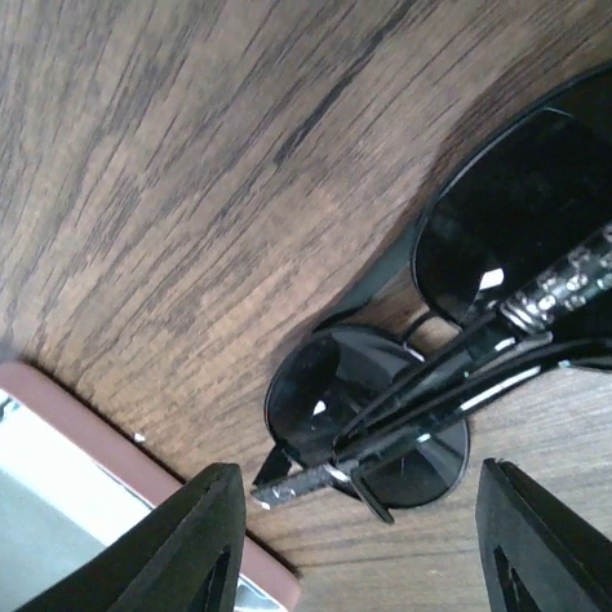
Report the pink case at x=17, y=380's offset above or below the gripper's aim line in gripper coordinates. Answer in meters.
0.033 m down

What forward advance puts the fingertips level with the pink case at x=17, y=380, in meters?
~0.088 m

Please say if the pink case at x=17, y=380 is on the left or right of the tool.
Left

